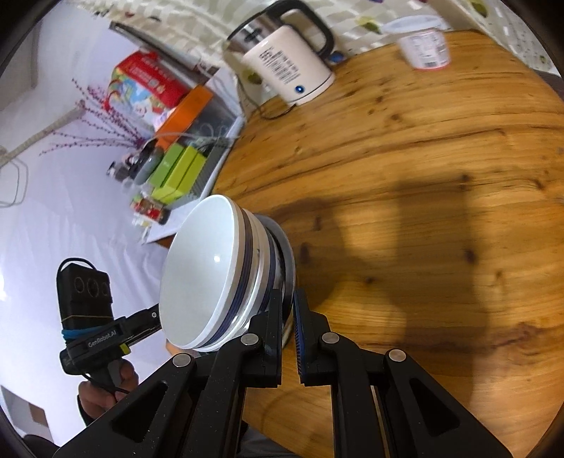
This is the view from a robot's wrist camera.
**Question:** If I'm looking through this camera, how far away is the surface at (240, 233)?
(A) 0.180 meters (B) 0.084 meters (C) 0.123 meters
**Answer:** C

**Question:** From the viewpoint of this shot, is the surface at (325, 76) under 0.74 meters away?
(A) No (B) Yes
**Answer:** B

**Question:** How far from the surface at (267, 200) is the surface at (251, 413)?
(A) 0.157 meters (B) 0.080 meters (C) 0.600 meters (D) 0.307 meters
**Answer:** D

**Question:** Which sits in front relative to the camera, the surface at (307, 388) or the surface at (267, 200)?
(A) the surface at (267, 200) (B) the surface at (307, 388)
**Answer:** B

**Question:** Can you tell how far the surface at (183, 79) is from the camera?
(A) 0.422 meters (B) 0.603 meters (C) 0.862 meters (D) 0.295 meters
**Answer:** B

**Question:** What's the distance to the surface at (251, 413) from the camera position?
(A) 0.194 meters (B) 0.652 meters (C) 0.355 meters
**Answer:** A

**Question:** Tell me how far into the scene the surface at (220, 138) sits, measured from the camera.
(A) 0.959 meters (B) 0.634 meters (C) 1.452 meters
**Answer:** B

